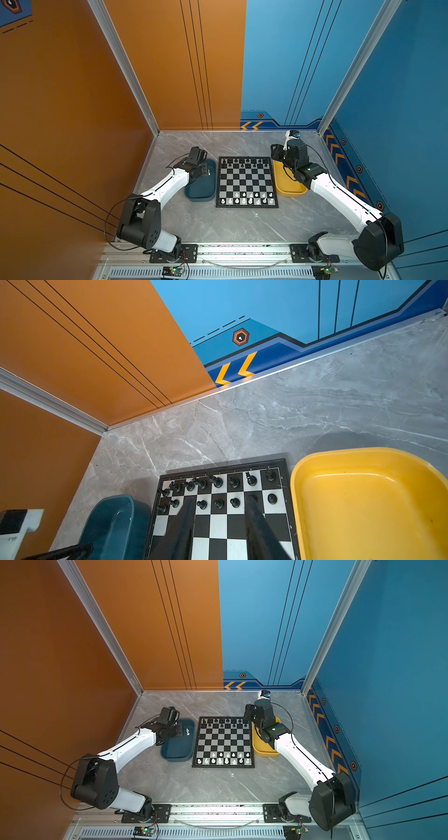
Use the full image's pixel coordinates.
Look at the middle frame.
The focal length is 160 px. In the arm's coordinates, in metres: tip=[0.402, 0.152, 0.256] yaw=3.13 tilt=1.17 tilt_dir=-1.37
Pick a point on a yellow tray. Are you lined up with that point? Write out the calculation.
Yellow tray: at (363, 498)
Where the gripper would land if it went straight down: (278, 527)
Offset right in the image ≈ 0.130 m
Offset up in the image ≈ 0.031 m
Image right, in the arm's axes = (cos(yaw), sin(yaw)) = (cos(3.13), sin(3.13)) = (-1.000, 0.012)
Image up, in the arm's axes = (-sin(yaw), cos(yaw)) = (-0.012, -1.000)
Move = offset right × image right + offset up × image up = 0.130 × (-1.000, 0.012) + 0.031 × (-0.012, -1.000) = (-0.130, -0.029) m
Target = tip + move = (0.402, 0.152) + (-0.130, -0.029) = (0.272, 0.123) m
Distance to move = √((-0.130)² + (-0.029)²) = 0.133 m
Lined up (within 0.02 m)? 0.133 ≥ 0.02, so no
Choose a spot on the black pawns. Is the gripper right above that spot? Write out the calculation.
Black pawns: at (234, 502)
Where the gripper would land if it went straight down: (278, 527)
Offset right in the image ≈ -0.067 m
Offset up in the image ≈ 0.037 m
Image right, in the arm's axes = (cos(yaw), sin(yaw)) = (cos(3.13), sin(3.13)) = (-1.000, 0.012)
Image up, in the arm's axes = (-sin(yaw), cos(yaw)) = (-0.012, -1.000)
Move = offset right × image right + offset up × image up = -0.067 × (-1.000, 0.012) + 0.037 × (-0.012, -1.000) = (0.067, -0.038) m
Target = tip + move = (0.402, 0.152) + (0.067, -0.038) = (0.469, 0.114) m
Distance to move = √(0.067² + (-0.038)²) = 0.077 m
Lined up (within 0.02 m)? 0.077 ≥ 0.02, so no
